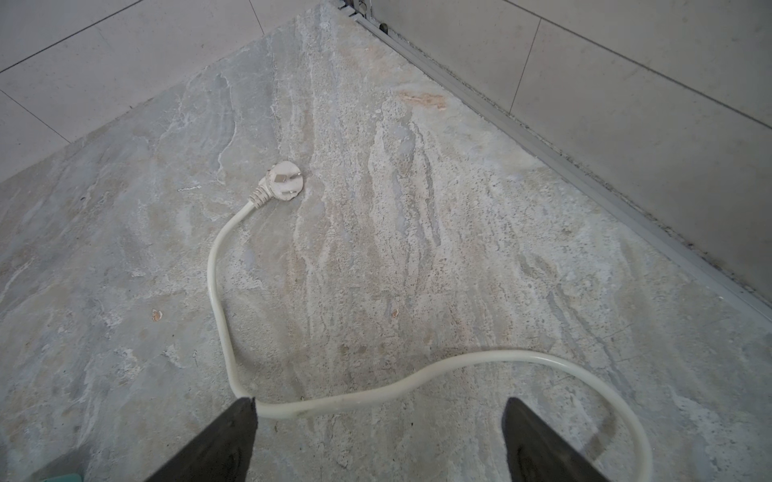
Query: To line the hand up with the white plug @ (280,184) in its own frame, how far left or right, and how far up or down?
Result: 0.079 metres left, then 0.034 metres up.
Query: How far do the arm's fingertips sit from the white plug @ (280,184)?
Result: Roughly 0.203 metres.
